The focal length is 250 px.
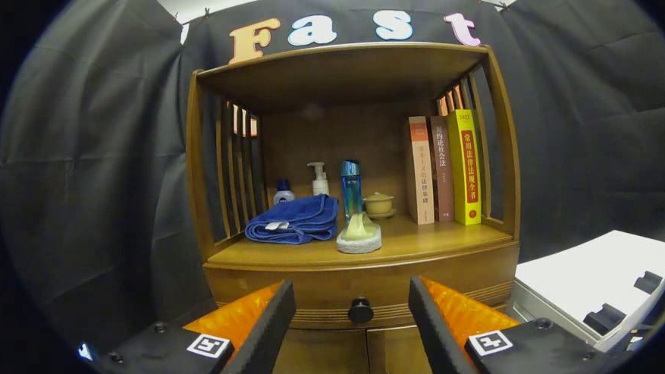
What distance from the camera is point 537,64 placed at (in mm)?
821

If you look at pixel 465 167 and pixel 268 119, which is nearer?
pixel 465 167

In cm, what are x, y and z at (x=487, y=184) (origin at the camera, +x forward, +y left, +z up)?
(43.1, -31.0, 0.5)

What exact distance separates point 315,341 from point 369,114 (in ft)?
2.212

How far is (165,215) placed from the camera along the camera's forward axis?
886 millimetres

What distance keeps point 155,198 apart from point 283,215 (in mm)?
749

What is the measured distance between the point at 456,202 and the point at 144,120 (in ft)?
4.112

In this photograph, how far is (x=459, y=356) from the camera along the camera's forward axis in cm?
5.8

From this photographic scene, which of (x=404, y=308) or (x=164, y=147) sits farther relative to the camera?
(x=164, y=147)

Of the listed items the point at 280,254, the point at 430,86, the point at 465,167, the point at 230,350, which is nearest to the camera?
the point at 230,350

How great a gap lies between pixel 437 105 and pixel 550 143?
75.3 cm

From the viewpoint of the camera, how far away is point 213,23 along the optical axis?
1011mm

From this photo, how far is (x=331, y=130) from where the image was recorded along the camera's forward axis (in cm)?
71.9

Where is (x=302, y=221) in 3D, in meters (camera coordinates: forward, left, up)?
(0.492, 0.060, -0.080)

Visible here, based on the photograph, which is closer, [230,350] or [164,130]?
[230,350]

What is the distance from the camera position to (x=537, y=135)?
2.785ft

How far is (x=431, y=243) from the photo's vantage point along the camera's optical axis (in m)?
0.389

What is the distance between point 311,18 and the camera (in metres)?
1.000

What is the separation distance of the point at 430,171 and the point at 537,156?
2.653 ft

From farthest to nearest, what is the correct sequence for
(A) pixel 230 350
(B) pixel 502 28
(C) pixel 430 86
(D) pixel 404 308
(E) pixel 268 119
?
(B) pixel 502 28 → (E) pixel 268 119 → (C) pixel 430 86 → (D) pixel 404 308 → (A) pixel 230 350

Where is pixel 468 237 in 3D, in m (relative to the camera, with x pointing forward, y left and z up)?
(0.381, -0.238, -0.104)

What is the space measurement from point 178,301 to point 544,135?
189.6 centimetres

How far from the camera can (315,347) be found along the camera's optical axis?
1.187 feet
